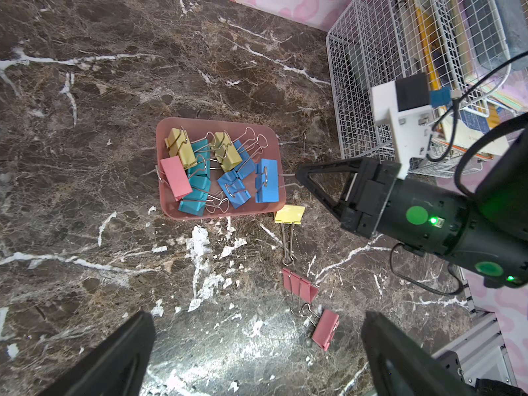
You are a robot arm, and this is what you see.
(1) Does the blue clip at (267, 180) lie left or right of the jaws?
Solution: right
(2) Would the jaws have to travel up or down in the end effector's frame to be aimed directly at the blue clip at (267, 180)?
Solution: down
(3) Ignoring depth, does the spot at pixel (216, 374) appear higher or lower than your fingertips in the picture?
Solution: lower
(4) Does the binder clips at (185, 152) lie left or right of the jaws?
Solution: left
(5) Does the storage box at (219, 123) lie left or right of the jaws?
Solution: left
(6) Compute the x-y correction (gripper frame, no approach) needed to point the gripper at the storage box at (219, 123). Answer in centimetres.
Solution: 5.7 centimetres to the left, 3.2 centimetres up
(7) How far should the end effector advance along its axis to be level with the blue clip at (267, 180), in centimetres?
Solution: 24.1 centimetres
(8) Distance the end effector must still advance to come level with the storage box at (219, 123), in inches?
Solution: 10.7 inches
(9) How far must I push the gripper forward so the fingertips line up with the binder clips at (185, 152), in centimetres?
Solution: 23.6 centimetres
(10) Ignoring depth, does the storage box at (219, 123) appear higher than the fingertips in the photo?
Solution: yes
